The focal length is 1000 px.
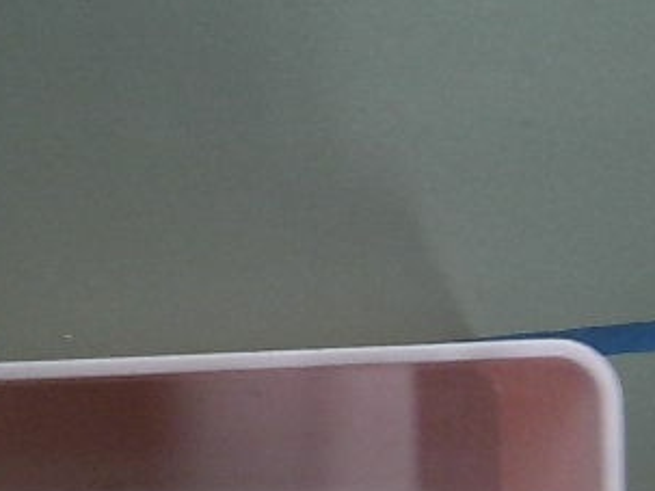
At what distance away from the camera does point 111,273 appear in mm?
346

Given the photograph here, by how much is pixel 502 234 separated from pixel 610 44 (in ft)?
0.245

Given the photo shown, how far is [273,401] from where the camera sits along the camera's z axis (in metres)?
0.340

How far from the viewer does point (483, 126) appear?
0.349 meters

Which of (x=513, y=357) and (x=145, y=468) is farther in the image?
(x=145, y=468)

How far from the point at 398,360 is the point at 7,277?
0.169m

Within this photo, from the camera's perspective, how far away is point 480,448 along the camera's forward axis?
33.9 centimetres

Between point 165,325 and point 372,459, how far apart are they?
85 millimetres

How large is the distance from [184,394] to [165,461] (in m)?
0.024

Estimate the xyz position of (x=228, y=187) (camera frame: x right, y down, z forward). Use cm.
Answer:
(-3.5, -2.0, 34.8)

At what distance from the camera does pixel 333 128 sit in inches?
13.76

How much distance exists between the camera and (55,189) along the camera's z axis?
1.143 ft

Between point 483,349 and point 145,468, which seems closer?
point 483,349

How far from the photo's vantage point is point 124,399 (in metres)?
0.340

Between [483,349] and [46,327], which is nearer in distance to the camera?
[483,349]

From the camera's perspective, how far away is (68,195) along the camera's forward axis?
0.348 metres

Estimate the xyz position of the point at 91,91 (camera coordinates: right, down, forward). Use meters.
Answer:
(-0.084, -0.055, 0.351)

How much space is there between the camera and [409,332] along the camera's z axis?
1.126 feet

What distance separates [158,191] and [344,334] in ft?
0.269

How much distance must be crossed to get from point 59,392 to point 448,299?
0.453 feet

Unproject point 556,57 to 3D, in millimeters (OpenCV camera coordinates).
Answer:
(78, -64, 351)
